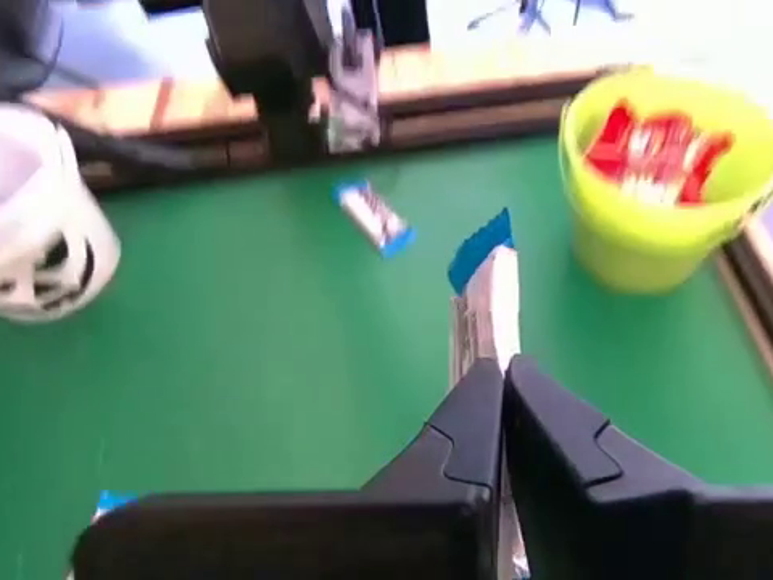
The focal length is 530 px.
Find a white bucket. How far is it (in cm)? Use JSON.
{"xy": [23, 234], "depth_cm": 36.6}
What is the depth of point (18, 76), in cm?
53.1
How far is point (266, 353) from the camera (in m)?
0.408
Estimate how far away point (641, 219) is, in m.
0.334
